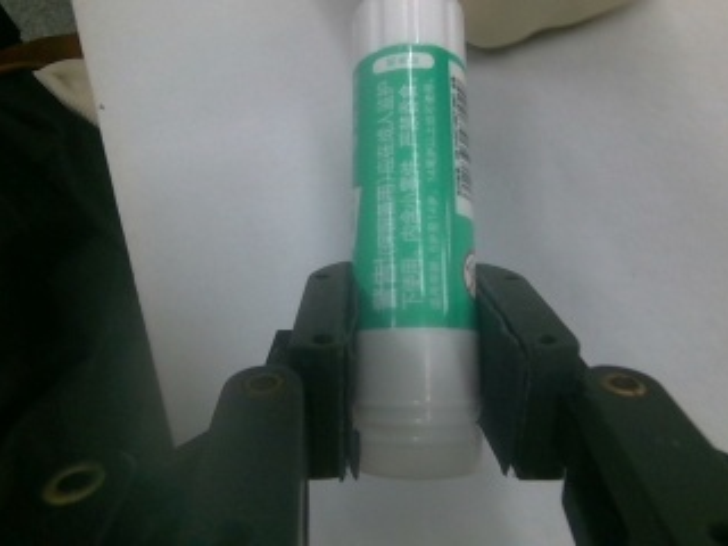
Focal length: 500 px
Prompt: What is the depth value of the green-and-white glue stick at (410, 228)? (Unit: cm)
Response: 8.0 centimeters.

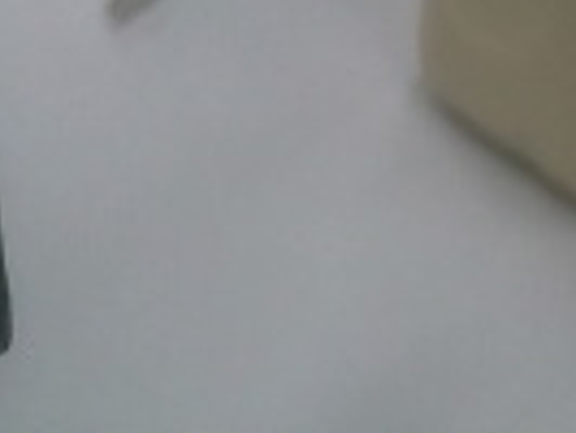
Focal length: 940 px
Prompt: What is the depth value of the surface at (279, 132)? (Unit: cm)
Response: 23.2 centimeters.

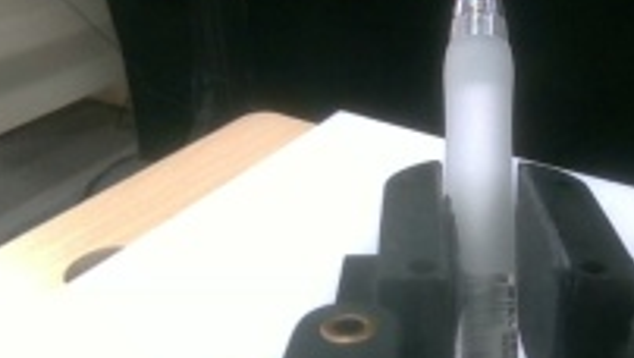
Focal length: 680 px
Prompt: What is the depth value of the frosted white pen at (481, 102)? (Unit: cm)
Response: 9.0 centimeters.

